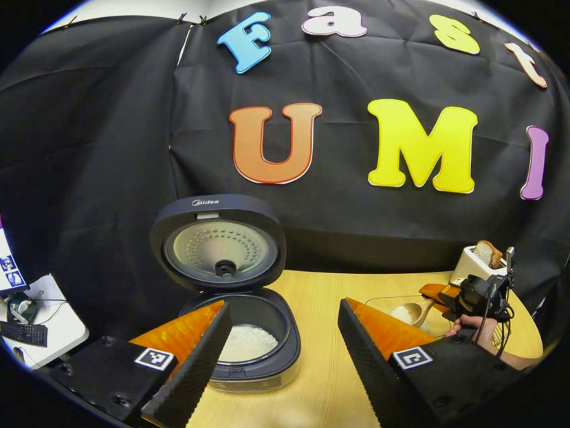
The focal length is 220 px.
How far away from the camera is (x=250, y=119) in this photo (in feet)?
2.158

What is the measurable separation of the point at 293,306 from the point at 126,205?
687 mm

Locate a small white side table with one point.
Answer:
[56, 323]

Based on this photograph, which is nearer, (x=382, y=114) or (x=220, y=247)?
(x=220, y=247)

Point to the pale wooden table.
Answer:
[324, 391]

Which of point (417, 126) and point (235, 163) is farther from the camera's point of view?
point (235, 163)

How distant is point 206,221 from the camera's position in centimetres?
27.6

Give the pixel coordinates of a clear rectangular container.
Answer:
[383,303]

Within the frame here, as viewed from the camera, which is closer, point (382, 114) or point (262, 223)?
point (262, 223)

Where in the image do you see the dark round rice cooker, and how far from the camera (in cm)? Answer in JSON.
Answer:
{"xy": [252, 339], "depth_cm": 37.7}

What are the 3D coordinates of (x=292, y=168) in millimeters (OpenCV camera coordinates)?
(22, -154, 641)

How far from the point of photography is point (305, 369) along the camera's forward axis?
343mm

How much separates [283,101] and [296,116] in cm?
8.0

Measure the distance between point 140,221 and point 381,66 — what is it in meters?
0.997

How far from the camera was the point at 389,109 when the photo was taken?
18.80 inches

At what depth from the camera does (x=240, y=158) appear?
696 mm

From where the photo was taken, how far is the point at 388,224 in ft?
1.885

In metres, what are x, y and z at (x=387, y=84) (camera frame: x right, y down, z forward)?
(0.284, -0.410, 0.458)

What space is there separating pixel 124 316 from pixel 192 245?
0.789 m

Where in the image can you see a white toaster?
(476, 263)

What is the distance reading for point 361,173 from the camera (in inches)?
22.50

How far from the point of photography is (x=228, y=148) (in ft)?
2.315
